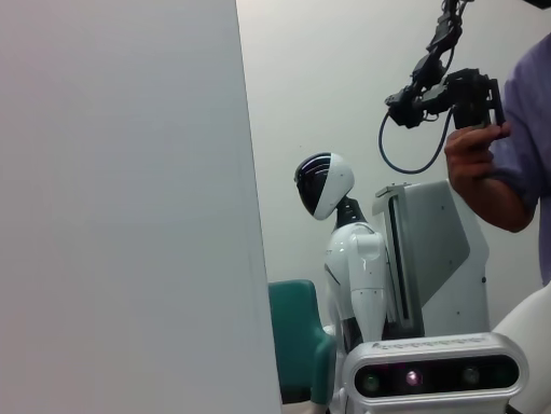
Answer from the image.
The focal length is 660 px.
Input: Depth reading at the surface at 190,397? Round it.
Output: 2ft or so.
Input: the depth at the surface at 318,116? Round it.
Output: 8ft, roughly.
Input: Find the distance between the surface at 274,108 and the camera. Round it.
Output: It's roughly 8ft from the lens.
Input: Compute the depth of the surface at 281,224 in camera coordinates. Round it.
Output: The surface at 281,224 sits about 8ft away.
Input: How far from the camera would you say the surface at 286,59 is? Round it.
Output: The depth is 8ft.
